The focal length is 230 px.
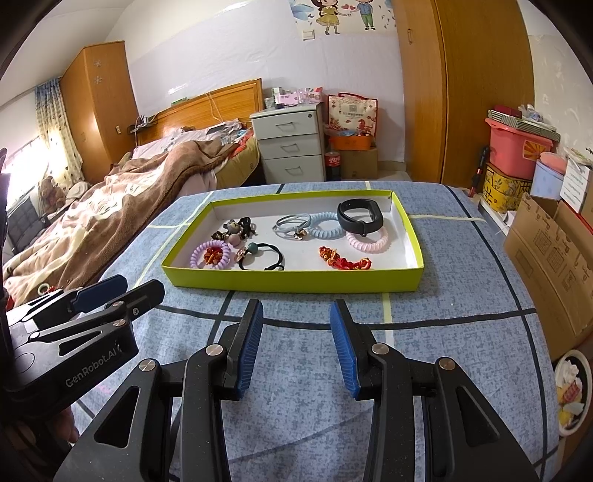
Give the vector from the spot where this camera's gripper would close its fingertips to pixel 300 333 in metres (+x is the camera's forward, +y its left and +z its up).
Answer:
(0.052, -0.004, -0.034)

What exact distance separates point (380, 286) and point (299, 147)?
1.24 metres

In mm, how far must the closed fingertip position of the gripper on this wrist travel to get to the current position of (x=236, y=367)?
63

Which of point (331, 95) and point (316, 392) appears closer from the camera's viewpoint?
point (316, 392)

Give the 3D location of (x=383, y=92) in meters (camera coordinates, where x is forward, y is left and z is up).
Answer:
(1.272, -0.636, 1.130)

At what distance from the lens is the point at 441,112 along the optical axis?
0.68 meters

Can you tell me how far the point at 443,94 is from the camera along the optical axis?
24.44 inches

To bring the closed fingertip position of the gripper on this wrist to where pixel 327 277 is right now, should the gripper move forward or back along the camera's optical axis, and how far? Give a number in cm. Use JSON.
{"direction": "forward", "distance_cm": 6.5}

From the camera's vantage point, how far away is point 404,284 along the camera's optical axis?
0.19 m

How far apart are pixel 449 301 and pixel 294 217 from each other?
8.81 inches

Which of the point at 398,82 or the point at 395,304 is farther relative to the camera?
the point at 398,82

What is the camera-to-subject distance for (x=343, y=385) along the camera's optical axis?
14.2 cm

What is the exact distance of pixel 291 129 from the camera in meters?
1.18

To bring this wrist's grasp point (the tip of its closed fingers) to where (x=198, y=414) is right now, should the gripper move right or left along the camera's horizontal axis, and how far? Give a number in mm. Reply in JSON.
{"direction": "left", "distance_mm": 28}

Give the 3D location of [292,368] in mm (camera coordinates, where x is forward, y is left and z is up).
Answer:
(159, 2, -91)

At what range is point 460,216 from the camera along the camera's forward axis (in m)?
0.27

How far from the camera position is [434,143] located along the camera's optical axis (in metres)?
0.84

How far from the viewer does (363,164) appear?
4.843 ft

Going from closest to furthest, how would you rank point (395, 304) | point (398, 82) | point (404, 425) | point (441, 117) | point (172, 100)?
point (404, 425) < point (395, 304) < point (441, 117) < point (398, 82) < point (172, 100)

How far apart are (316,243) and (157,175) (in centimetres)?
105.8

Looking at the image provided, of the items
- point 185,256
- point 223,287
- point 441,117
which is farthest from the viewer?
point 441,117

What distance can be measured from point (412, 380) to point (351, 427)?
90mm

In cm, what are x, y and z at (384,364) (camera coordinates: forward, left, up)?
(6.8, -3.1, -4.0)

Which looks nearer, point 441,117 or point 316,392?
point 316,392

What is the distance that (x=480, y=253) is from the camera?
0.682ft

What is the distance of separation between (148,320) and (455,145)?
44.78 inches

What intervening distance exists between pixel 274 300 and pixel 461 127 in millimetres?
1025
